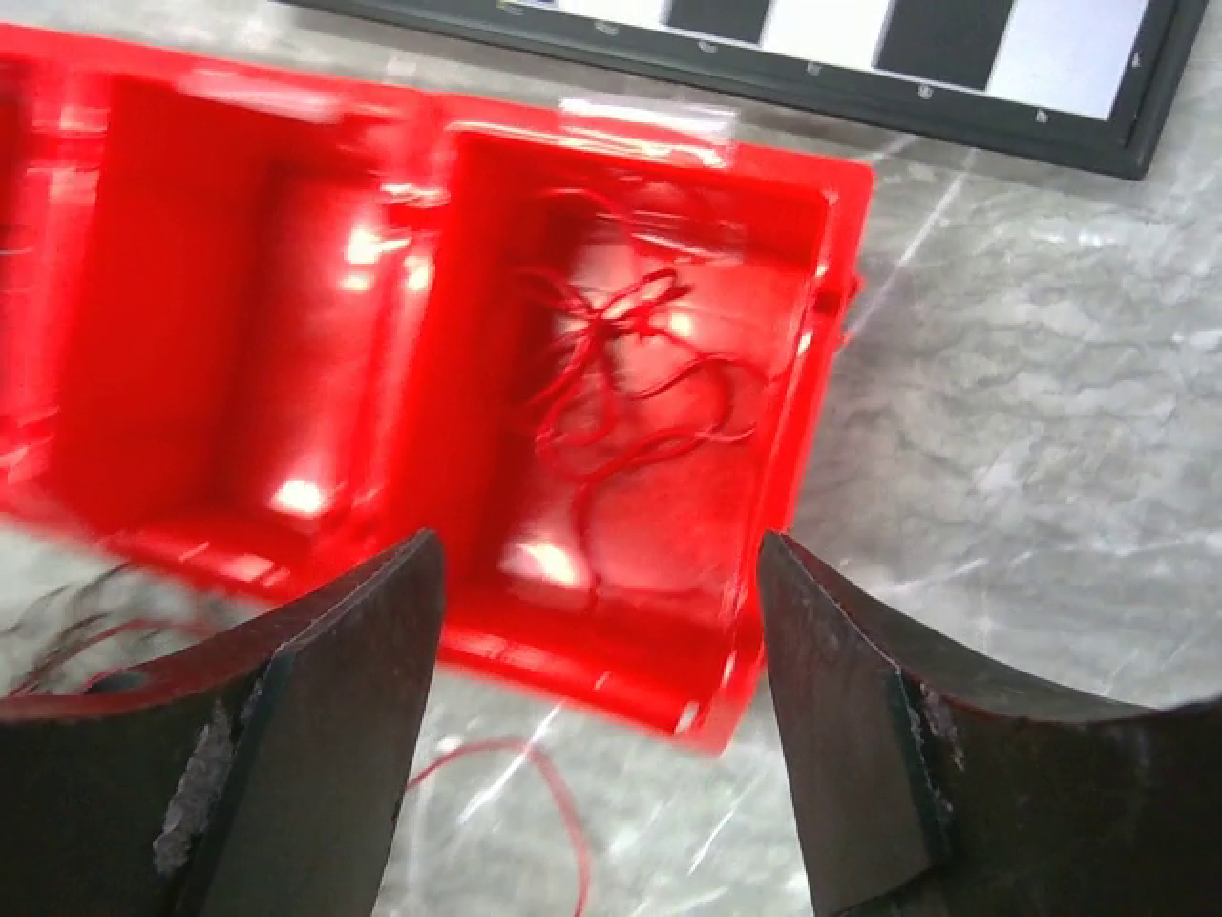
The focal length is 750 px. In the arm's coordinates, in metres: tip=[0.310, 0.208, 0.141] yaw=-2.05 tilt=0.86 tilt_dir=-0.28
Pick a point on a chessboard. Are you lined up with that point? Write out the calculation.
Chessboard: pixel (1058, 81)
Where the gripper would land if lowered vertically: (690, 492)
Error right in the image ≈ 0.114 m
Error up in the image ≈ 0.129 m
Image right, in the arm's axes = (cos(yaw), sin(yaw)) = (cos(-2.05), sin(-2.05)) = (-0.461, -0.887)
Image up, in the arm's axes = (-sin(yaw), cos(yaw)) = (0.887, -0.461)
Move = error right × image right + error up × image up = 0.114 × (-0.461, -0.887) + 0.129 × (0.887, -0.461) = (0.062, -0.161) m
New position = tip + move = (0.310, 0.208) + (0.062, -0.161) = (0.372, 0.047) m
Length of the move = √(0.062² + (-0.161)²) = 0.173 m
Lined up (within 0.02 m)? 0.173 ≥ 0.02, so no
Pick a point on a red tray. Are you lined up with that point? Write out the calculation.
Red tray: pixel (291, 329)
Where the gripper would land if lowered vertically: (690, 492)
Error right in the image ≈ -0.161 m
Error up in the image ≈ 0.062 m
Image right, in the arm's axes = (cos(yaw), sin(yaw)) = (cos(-2.05), sin(-2.05)) = (-0.461, -0.887)
Image up, in the arm's axes = (-sin(yaw), cos(yaw)) = (0.887, -0.461)
Move = error right × image right + error up × image up = -0.161 × (-0.461, -0.887) + 0.062 × (0.887, -0.461) = (0.129, 0.114) m
New position = tip + move = (0.310, 0.208) + (0.129, 0.114) = (0.439, 0.322) m
Length of the move = √(0.129² + 0.114²) = 0.172 m
Lined up (within 0.02 m)? 0.172 ≥ 0.02, so no
